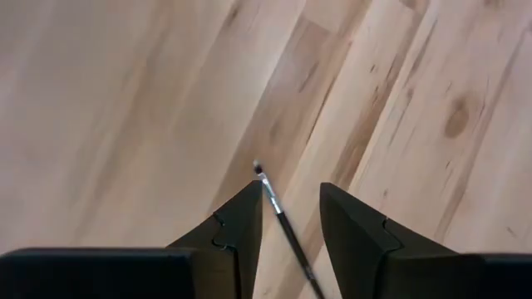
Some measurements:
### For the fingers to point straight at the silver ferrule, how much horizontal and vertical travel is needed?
left by 0.4 cm; down by 4.5 cm

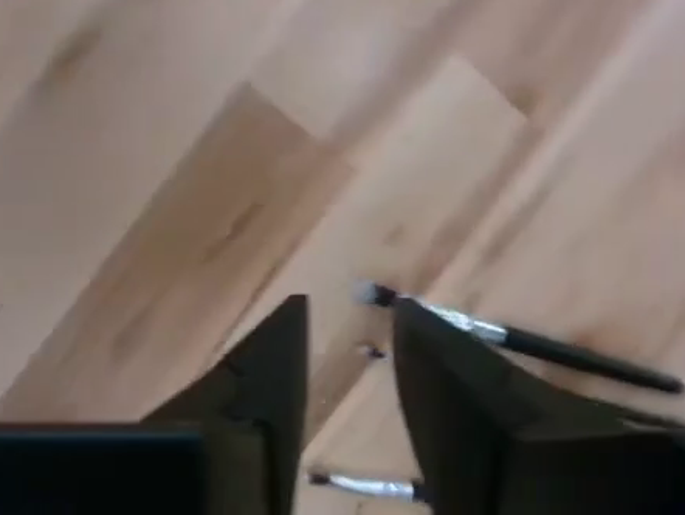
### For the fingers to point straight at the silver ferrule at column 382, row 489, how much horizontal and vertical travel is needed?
right by 1.8 cm; down by 8.9 cm

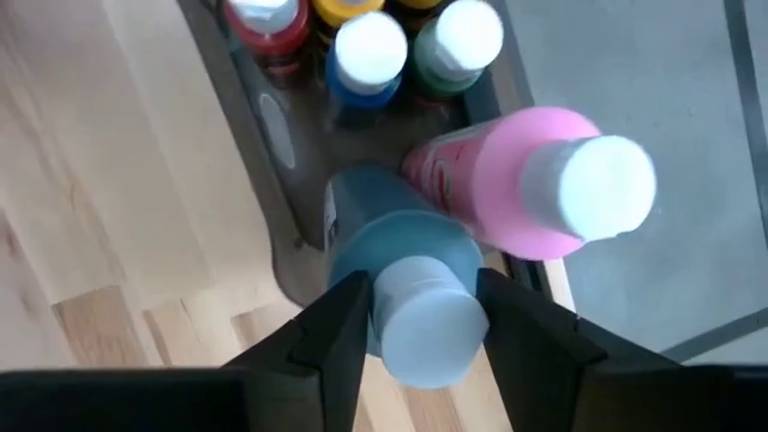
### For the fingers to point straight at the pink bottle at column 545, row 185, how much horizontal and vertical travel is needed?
right by 3.1 cm; up by 2.7 cm

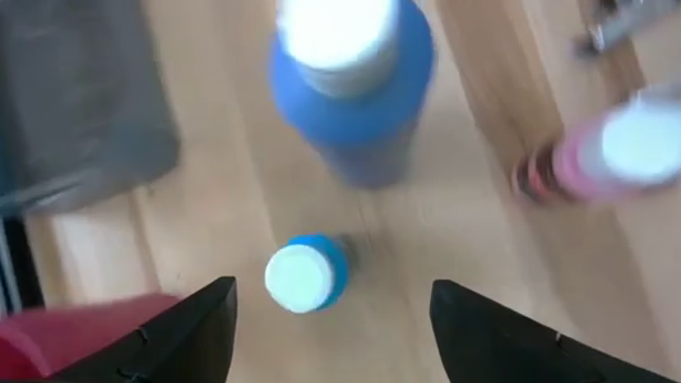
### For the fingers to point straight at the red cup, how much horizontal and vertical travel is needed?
left by 11.5 cm; down by 3.8 cm

